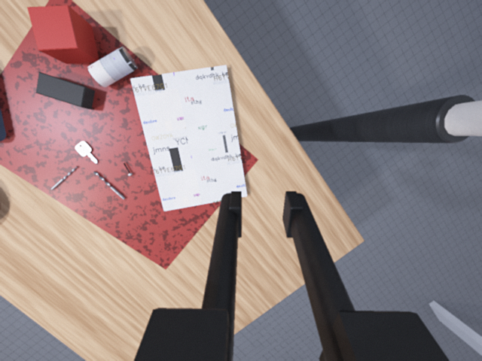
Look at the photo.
1. find the forward offset of the key from the fingertips along the approach axis
(in cm) Just the number.
22.8
2. find the forward offset of the block at (63, 34) from the fingertips along the approach axis
(in cm) Just the number.
23.7
3. find the forward offset of the drill bit at (64, 177) from the fingertips along the approach axis
(in cm) Just the number.
20.9
4. find the forward offset of the battery from the fingertips along the approach axis
(in cm) Just the number.
25.0
